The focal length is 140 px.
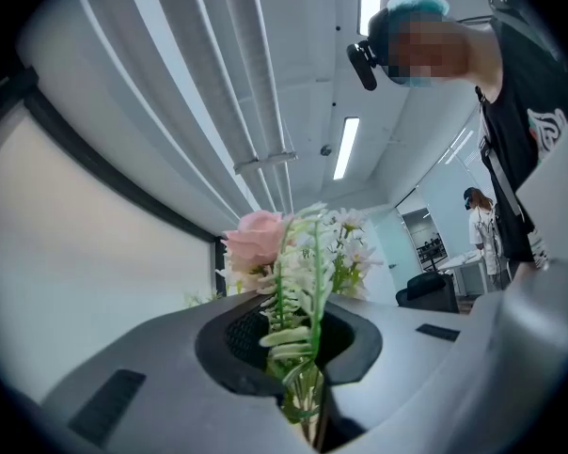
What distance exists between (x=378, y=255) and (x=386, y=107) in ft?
10.195

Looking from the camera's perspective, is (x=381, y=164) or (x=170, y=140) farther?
(x=381, y=164)

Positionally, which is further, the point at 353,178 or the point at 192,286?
the point at 353,178

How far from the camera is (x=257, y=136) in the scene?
77.22 inches

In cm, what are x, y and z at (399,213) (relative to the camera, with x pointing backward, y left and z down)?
(-325.0, -317.4, -33.3)

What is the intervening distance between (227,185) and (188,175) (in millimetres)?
423

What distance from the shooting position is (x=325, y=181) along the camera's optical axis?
361.0 cm

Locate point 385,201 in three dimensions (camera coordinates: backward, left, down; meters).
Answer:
(-3.468, -2.868, -0.698)

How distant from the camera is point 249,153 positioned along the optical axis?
0.814m

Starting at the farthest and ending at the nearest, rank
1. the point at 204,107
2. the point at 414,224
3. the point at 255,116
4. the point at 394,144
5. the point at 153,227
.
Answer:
the point at 414,224 → the point at 394,144 → the point at 255,116 → the point at 153,227 → the point at 204,107

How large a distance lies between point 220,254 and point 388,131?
3.773 meters

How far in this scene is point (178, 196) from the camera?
28.96 inches

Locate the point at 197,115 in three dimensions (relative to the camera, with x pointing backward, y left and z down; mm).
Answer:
(-540, 453, -572)

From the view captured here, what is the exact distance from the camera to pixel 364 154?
110.72 inches

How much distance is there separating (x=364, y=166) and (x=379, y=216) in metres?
1.381

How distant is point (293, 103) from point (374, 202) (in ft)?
10.591

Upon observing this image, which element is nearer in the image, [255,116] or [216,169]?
[216,169]

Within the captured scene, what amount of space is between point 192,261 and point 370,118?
133.94 inches

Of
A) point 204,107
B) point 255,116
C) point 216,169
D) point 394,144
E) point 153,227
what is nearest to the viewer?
point 204,107

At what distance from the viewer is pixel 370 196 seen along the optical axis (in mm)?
3594

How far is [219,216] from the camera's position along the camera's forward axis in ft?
3.426

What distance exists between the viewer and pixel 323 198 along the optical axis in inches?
148.77

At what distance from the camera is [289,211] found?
5.479 ft
